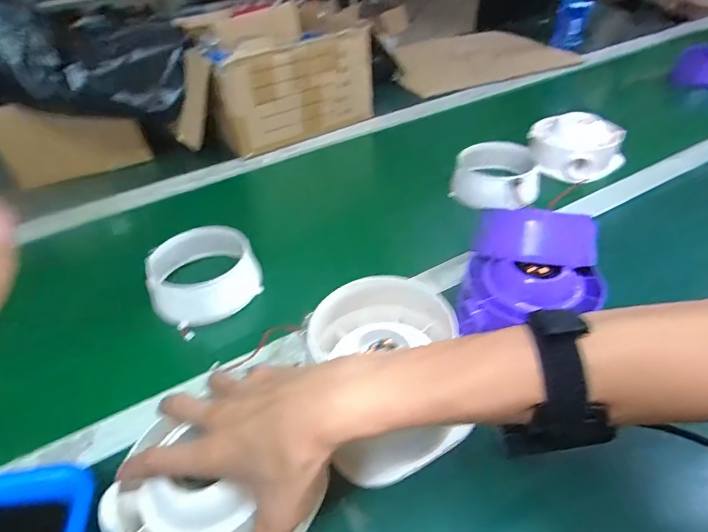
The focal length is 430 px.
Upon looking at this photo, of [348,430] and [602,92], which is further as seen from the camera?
[602,92]

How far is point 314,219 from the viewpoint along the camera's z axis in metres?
0.883

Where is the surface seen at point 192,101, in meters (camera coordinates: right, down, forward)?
(-0.263, -0.266, 0.697)

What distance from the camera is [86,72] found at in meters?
0.595

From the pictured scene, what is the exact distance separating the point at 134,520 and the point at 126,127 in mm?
656

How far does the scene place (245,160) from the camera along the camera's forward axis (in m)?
0.791

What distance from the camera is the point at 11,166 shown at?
0.701 m

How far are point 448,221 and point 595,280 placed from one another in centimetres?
54.2

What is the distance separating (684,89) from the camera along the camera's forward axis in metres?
0.994

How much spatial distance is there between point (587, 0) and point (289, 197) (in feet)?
2.901

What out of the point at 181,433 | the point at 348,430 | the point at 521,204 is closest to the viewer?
the point at 348,430

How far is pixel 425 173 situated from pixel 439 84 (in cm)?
36.9

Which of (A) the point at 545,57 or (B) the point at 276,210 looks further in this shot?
(A) the point at 545,57

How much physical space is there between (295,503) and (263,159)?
65.6 cm

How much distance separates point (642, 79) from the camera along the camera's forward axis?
1066mm

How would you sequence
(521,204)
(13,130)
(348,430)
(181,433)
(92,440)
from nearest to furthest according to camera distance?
(348,430) → (181,433) → (92,440) → (521,204) → (13,130)

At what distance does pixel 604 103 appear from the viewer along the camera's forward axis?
1169 mm

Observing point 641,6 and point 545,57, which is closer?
point 545,57

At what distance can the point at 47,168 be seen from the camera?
2.329ft

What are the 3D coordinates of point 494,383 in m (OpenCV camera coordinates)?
(0.074, 0.063, 0.228)

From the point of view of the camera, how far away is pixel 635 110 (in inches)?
44.15

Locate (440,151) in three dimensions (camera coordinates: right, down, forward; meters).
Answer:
(0.183, -0.242, 0.908)

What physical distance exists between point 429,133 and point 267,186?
1.143ft
